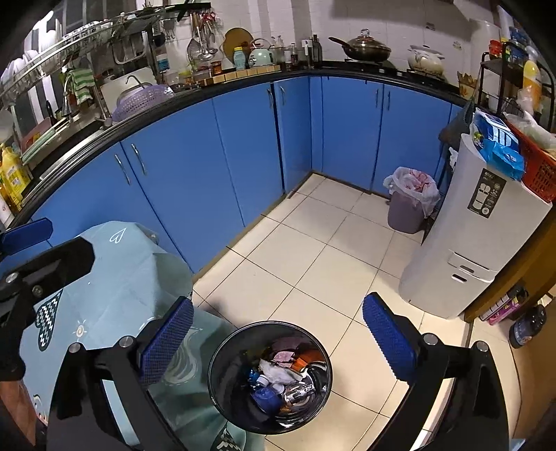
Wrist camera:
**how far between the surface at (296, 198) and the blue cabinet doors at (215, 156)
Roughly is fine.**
About 683 mm.

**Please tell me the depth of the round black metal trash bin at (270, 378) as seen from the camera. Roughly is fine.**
About 465 mm.

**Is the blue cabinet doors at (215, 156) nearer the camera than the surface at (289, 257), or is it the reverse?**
The blue cabinet doors at (215, 156).

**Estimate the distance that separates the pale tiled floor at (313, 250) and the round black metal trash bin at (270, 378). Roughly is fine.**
About 706 mm.

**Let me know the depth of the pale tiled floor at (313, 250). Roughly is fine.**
About 1074 mm.

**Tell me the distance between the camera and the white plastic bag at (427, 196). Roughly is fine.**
About 866 mm.

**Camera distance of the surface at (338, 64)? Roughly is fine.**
About 1194 mm.

